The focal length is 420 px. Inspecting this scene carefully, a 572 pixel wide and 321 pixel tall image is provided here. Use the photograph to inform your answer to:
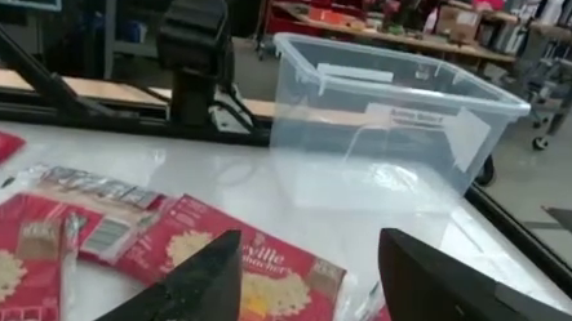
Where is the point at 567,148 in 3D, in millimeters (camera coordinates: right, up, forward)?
(2483, 100, 3770)

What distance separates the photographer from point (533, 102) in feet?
11.496

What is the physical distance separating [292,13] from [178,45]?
2.572 m

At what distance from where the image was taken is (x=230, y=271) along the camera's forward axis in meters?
0.084

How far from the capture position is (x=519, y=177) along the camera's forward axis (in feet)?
9.622

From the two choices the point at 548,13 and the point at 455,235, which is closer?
the point at 455,235

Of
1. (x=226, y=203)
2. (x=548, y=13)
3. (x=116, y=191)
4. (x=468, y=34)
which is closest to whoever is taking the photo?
(x=116, y=191)

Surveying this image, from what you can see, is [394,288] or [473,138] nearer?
[394,288]

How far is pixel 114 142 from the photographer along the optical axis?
18.45 inches

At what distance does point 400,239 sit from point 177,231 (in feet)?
0.840

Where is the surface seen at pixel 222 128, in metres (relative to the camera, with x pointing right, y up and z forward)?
(-0.081, 0.041, 0.528)

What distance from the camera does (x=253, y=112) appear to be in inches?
23.72

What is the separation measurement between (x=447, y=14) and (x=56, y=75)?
335.6 cm

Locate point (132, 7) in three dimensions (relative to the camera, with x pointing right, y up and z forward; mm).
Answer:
(-944, 938, 2530)

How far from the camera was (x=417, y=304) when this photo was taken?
0.084m

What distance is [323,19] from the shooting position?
2.788 meters

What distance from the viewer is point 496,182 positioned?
2777mm

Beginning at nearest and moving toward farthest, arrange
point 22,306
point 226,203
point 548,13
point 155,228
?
point 22,306, point 155,228, point 226,203, point 548,13

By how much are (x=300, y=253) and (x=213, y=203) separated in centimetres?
11.1

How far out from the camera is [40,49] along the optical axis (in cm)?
215.6

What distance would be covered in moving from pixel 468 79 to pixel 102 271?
0.450 metres

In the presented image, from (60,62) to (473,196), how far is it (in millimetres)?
2383

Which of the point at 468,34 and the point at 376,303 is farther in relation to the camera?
the point at 468,34
